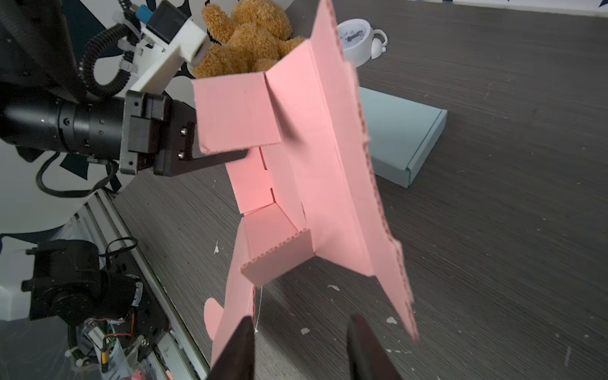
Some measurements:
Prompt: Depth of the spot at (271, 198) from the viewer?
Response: about 11.3 inches

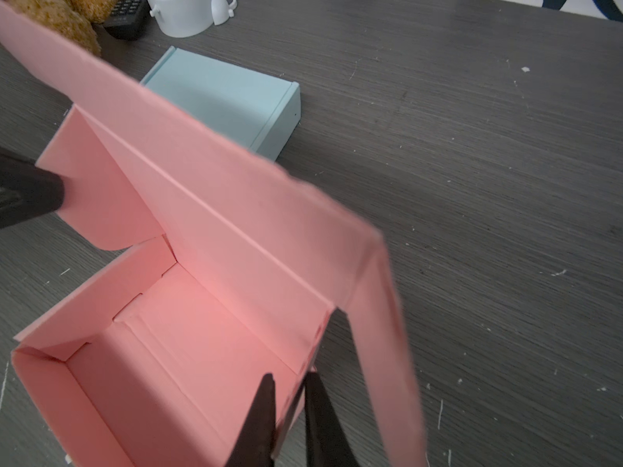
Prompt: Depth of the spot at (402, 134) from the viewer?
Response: about 10.6 inches

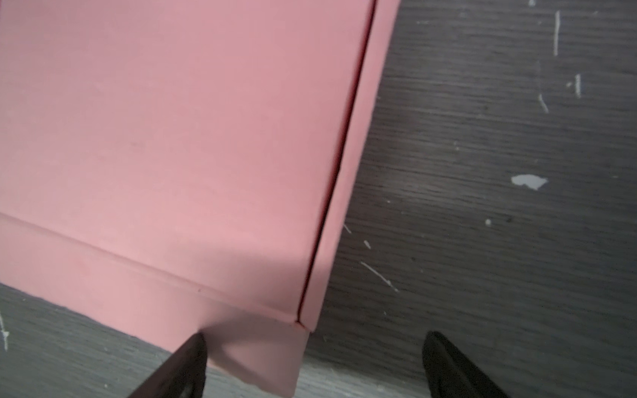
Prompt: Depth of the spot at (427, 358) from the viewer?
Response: about 3.6 inches

